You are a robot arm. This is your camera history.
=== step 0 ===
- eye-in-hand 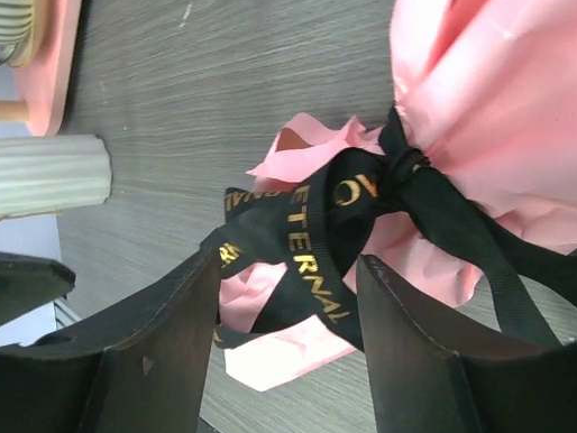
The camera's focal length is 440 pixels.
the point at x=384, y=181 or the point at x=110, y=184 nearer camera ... The point at x=384, y=181.
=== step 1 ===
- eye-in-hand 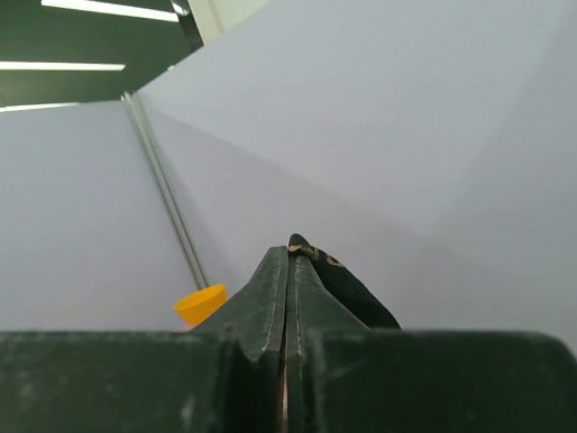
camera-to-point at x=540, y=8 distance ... 63.2 cm.
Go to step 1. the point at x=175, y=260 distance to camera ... 116.0 cm.
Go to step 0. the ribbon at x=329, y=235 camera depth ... 15.8 cm.
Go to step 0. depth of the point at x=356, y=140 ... 18.6 cm.
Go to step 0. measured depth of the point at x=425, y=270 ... 17.7 cm.
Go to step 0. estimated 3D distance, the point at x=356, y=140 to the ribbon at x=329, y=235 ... 5.0 cm.
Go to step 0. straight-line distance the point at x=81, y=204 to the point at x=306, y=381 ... 34.5 cm.
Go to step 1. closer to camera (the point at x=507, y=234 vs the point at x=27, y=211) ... The point at x=507, y=234.
